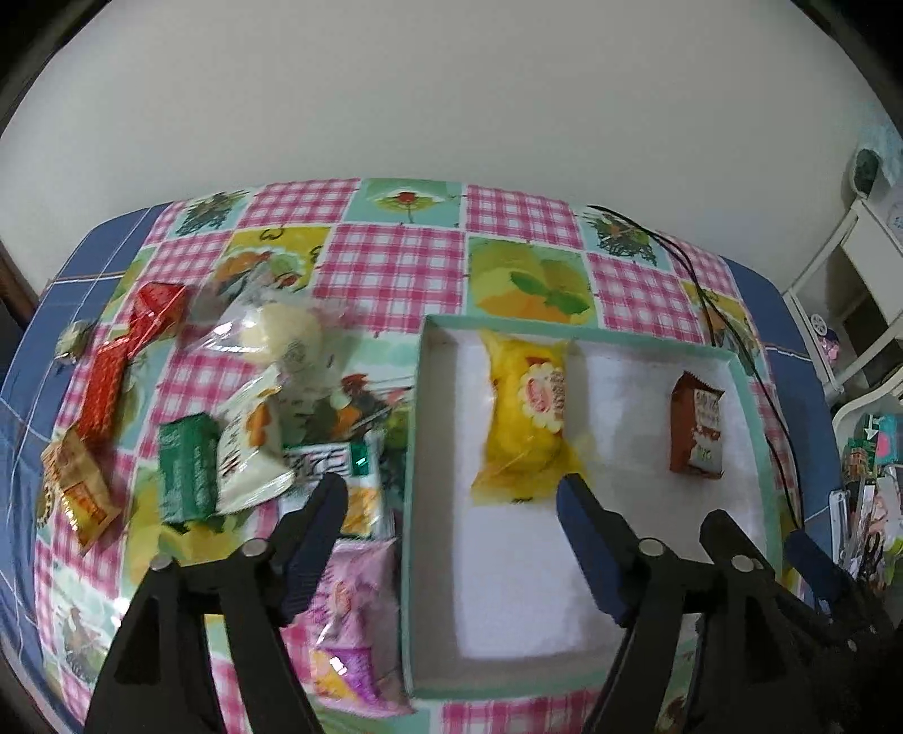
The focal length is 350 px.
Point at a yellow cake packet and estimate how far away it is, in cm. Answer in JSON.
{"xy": [528, 454], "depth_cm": 17.3}
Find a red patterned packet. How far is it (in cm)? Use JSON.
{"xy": [158, 306], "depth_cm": 19.5}
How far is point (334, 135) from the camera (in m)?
0.29
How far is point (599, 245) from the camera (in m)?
0.32
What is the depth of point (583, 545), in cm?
8.5
